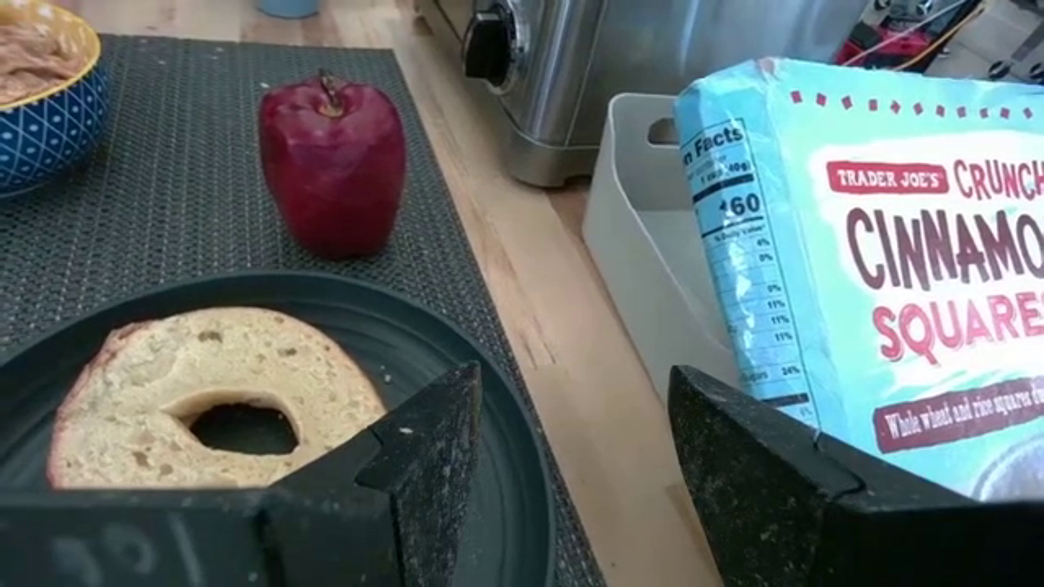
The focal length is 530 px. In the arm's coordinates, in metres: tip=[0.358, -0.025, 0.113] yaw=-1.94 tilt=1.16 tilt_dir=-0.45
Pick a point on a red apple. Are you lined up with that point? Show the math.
Red apple: at (331, 137)
Going straight down, the gripper lands at: (506, 555)
Gap right in the picture ≈ -0.088 m
Gap up in the picture ≈ 0.133 m
Picture right, in the arm's axes = (cos(yaw), sin(yaw)) = (cos(-1.94), sin(-1.94)) = (-0.361, -0.933)
Picture up, in the arm's axes = (-sin(yaw), cos(yaw)) = (0.933, -0.361)
Move = gap right · picture right + gap up · picture up = -0.088 · (-0.361, -0.933) + 0.133 · (0.933, -0.361) = (0.156, 0.034) m
New position = tip + move = (0.358, -0.025) + (0.156, 0.034) = (0.514, 0.009) m
Distance to move = √(0.156² + 0.034²) = 0.160 m
Lined up (within 0.02 m)? 0.160 ≥ 0.02, so no
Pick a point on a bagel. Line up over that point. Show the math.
Bagel: at (201, 359)
Going straight down, the gripper lands at: (506, 555)
Gap right in the picture ≈ -0.115 m
Gap up in the picture ≈ 0.051 m
Picture right, in the arm's axes = (cos(yaw), sin(yaw)) = (cos(-1.94), sin(-1.94)) = (-0.361, -0.933)
Picture up, in the arm's axes = (-sin(yaw), cos(yaw)) = (0.933, -0.361)
Move = gap right · picture right + gap up · picture up = -0.115 · (-0.361, -0.933) + 0.051 · (0.933, -0.361) = (0.089, 0.089) m
New position = tip + move = (0.358, -0.025) + (0.089, 0.089) = (0.447, 0.064) m
Distance to move = √(0.089² + 0.089²) = 0.126 m
Lined up before the move (within 0.02 m)? 0.126 ≥ 0.02, so no
